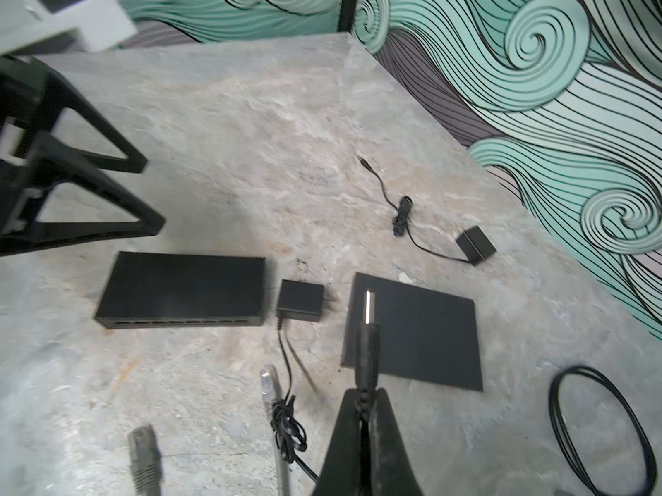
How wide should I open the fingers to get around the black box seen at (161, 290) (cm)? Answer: 6.9
